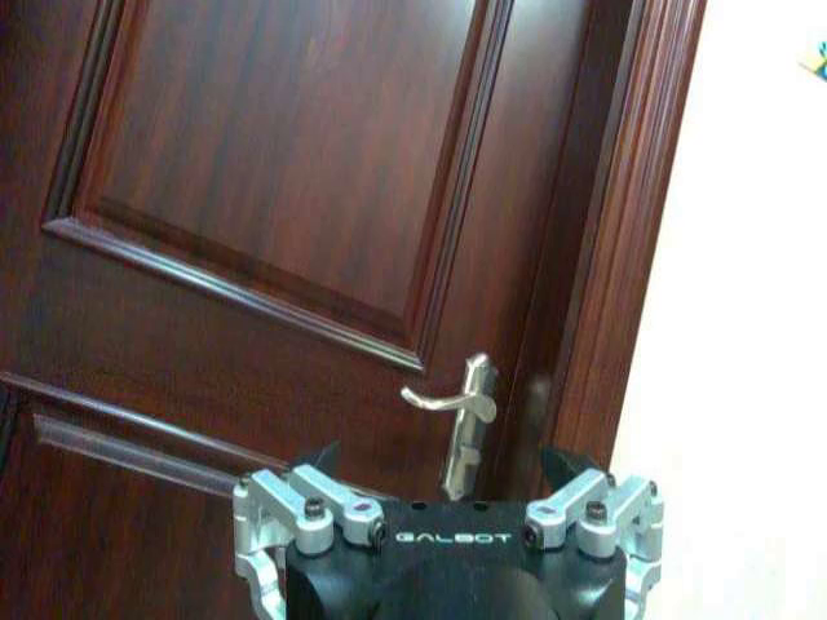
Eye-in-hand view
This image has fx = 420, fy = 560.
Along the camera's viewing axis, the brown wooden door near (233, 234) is 0.50 metres out.
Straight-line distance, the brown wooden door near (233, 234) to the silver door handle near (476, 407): 0.33 metres.
